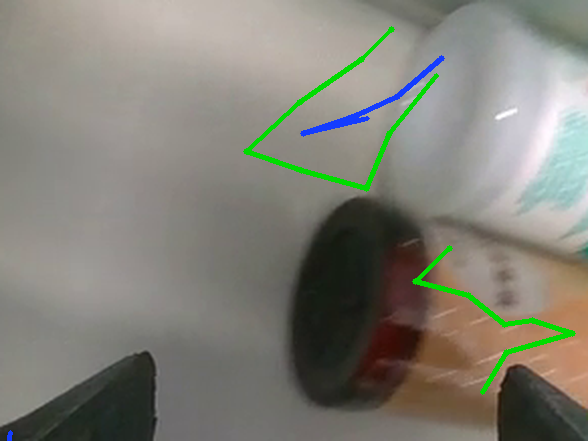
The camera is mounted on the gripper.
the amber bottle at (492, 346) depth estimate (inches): 6.1
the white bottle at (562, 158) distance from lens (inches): 6.1
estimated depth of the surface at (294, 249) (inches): 7.4
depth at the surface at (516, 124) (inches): 5.9
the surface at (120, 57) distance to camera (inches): 6.7
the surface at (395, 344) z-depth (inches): 6.0
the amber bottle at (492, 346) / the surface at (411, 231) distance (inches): 1.1
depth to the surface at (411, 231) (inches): 6.3
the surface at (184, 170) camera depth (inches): 6.9
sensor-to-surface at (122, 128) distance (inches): 6.7
